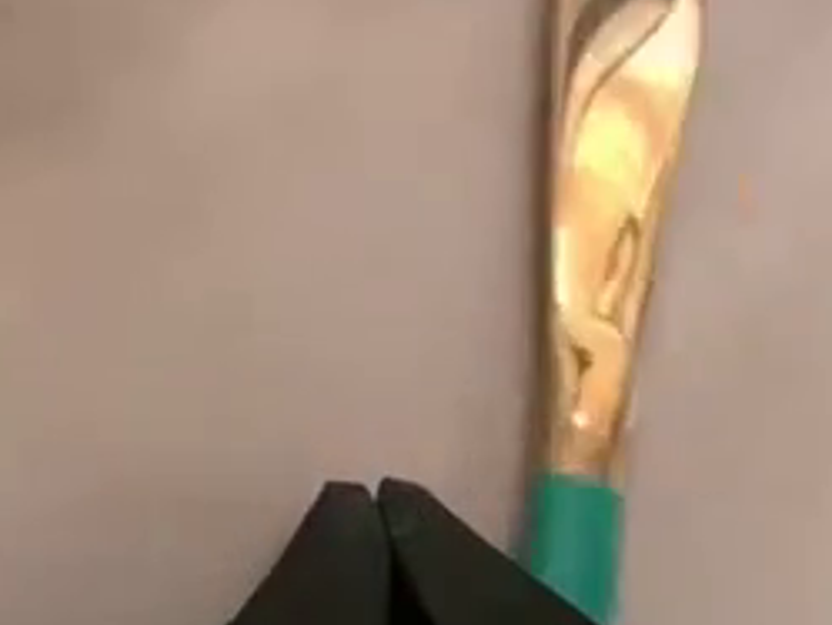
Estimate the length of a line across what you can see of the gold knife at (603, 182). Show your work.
Actual size ≈ 1.6 cm
Opposite edges: (544, 180), (670, 186)
Size in pixels = √((670 − 544)² + (186 − 180)²) = 126 px
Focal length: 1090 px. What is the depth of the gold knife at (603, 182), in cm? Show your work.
Distance = focal length × actual size ÷ size in pixels = 1090 × 1.6 ÷ 126 = 13.8 cm
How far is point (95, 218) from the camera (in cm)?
12.9
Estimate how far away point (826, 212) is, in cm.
13.8
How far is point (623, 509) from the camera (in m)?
0.127
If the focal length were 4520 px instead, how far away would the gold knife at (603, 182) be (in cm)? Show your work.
Distance = focal length × actual size ÷ size in pixels = 4520 × 1.6 ÷ 126 = 57.4 cm
